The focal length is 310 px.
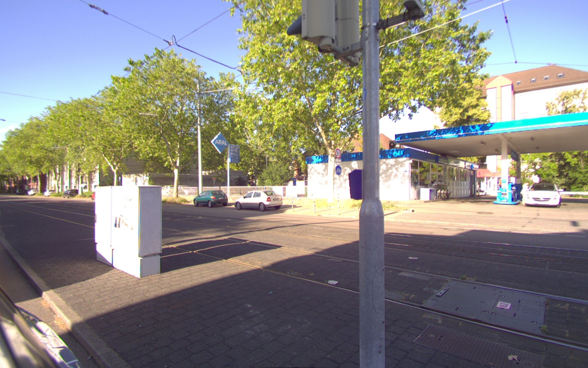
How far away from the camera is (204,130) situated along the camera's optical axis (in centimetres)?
3270

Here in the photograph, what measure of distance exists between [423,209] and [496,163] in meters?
40.8

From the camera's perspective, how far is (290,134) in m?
24.3

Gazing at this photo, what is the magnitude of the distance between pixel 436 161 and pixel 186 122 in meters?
28.2

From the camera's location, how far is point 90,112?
141 ft

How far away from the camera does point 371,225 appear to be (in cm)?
1216

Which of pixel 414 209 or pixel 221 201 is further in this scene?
pixel 221 201

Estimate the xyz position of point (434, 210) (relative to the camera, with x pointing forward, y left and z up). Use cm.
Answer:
(1794, -850, -155)

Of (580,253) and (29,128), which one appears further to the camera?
(29,128)

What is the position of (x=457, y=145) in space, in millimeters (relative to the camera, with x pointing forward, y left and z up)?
(25002, -13724, 2962)

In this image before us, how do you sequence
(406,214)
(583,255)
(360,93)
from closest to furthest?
(360,93) < (583,255) < (406,214)

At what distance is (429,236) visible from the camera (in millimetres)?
8397

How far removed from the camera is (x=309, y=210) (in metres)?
20.5

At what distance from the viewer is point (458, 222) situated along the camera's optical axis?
44.3ft

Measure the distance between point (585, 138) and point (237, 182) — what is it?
45.1 meters

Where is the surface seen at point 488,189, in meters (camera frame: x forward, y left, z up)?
(48.44, -31.60, -0.97)

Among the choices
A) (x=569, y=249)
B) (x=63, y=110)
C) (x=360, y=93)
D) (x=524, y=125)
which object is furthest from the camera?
(x=63, y=110)

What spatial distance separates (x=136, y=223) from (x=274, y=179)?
28.1 meters

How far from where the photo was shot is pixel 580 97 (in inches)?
1648

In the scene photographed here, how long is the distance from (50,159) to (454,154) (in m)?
67.8

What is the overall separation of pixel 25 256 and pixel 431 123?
215 ft

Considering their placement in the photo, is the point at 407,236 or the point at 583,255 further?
the point at 407,236

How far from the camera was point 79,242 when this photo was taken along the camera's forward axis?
8.01 meters
